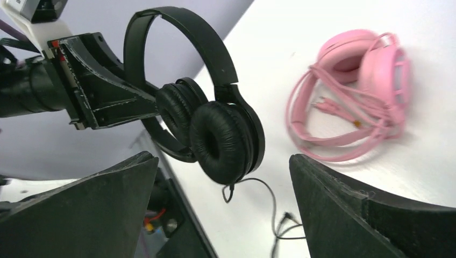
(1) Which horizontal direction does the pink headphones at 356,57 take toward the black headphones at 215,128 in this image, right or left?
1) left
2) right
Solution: 1)
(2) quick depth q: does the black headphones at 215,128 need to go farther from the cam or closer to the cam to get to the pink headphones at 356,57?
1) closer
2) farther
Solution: 2)
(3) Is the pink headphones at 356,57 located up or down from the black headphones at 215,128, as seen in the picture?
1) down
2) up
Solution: 2)
